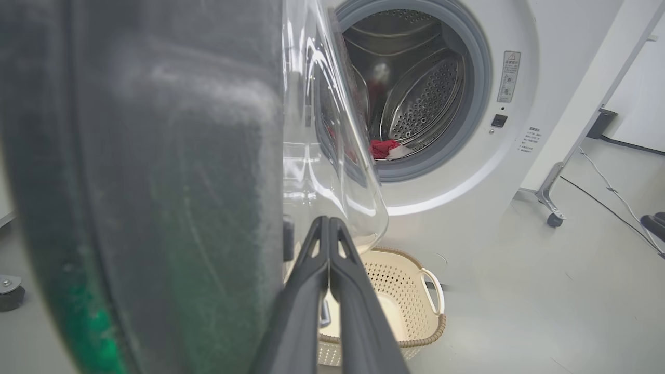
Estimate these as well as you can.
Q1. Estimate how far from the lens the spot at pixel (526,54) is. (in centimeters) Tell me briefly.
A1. The spot at pixel (526,54) has a depth from the camera of 37.4 centimeters.

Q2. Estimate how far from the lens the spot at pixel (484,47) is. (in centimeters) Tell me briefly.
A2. The spot at pixel (484,47) has a depth from the camera of 37.6 centimeters.

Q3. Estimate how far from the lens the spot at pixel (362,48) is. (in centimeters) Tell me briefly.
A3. The spot at pixel (362,48) has a depth from the camera of 68.5 centimeters.

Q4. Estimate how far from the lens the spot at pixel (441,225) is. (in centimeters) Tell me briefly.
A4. The spot at pixel (441,225) has a depth from the camera of 55.5 centimeters.

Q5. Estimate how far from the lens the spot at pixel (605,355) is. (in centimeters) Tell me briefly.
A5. The spot at pixel (605,355) has a depth from the camera of 58.9 centimeters.

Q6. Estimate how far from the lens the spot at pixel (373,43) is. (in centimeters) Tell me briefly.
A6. The spot at pixel (373,43) has a depth from the camera of 66.9 centimeters.

